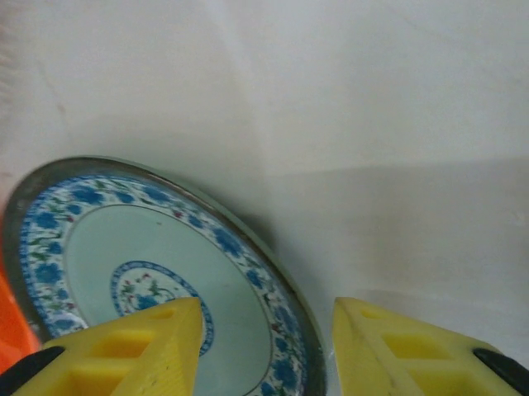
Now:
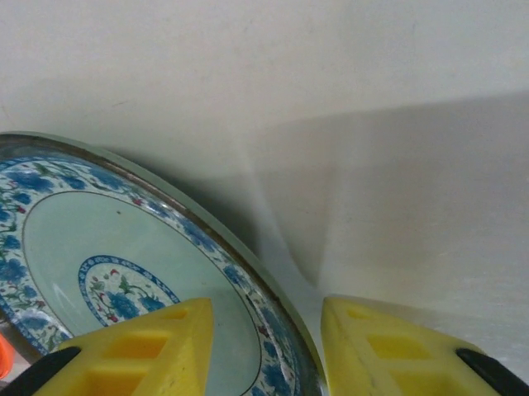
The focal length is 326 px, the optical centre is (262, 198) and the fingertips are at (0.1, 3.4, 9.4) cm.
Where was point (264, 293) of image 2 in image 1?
[282, 290]
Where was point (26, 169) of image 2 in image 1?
[85, 185]
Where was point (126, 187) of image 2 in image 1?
[170, 202]
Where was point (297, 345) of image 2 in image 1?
[308, 335]
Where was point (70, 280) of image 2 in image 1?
[103, 284]
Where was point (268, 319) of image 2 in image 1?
[281, 316]
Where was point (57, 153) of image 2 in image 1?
[118, 172]
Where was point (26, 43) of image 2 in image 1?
[100, 87]
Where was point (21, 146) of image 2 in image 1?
[89, 166]
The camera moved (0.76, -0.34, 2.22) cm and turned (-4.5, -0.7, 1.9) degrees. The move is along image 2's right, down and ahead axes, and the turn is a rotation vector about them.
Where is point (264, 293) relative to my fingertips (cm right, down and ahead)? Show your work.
In image 1: (282, 290)
Lens distortion: small
Corrected for the turn = (282, 290) rotated by (4.5, 0.7, -1.9) degrees = (288, 262)
Parallax in y = 262 - 293 = -31 px
Pixels from centre = 262 - 198 = 64 px
Depth = (focal length * move down - pixels from centre * move ahead) / parallax = (326 * (-0.34) - 64 * 2.22) / (-31) = (-110.84 - 142.08) / (-31) = -252.92 / (-31) = 8.2 cm
Right of the camera = (x - centre x) * depth / focal length = (264 - 262) * 8.2 / 326 = 0.1 cm
Down from the camera = (y - centre y) * depth / focal length = (293 - 198) * 8.2 / 326 = 2.4 cm
Offset = (right, down, depth) - fingertips = (0.1, 2.4, 8.2) - (0.1, 3.4, 9.4) = (0.0, -1.0, -1.2) cm
Is that point where the fingertips would close? maybe
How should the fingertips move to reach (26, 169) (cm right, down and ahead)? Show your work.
In image 1: (85, 185)
Lens distortion: small
Corrected for the turn = (85, 185) rotated by (4.5, 0.7, -1.9) degrees = (88, 165)
Parallax in x = 88 - 26 = 62 px
Pixels from centre = 88 - 262 = -174 px
Depth = (focal length * move right - pixels from centre * move ahead) / parallax = (326 * 0.76 - (-174) * 2.22) / 62 = (247.76 - (-386.28)) / 62 = 634.04 / 62 = 10.2 cm
Right of the camera = (x - centre x) * depth / focal length = (26 - 262) * 10.2 / 326 = -7.4 cm
Down from the camera = (y - centre y) * depth / focal length = (169 - 198) * 10.2 / 326 = -0.9 cm
Offset = (right, down, depth) - fingertips = (-7.4, -0.9, 10.2) - (0.1, 3.4, 9.4) = (-7.5, -4.3, 0.8) cm
Is that point where the fingertips would close? no
